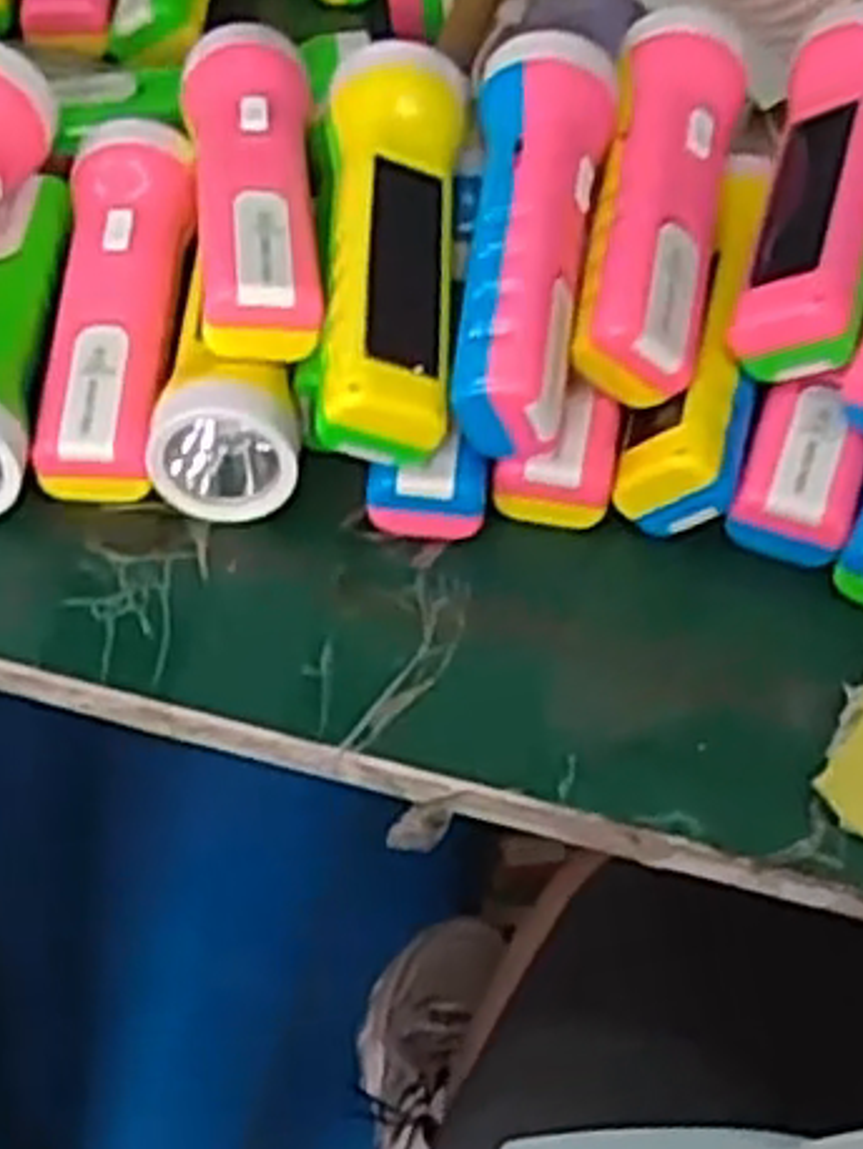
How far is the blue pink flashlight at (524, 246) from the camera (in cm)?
53.1
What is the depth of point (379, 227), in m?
0.50
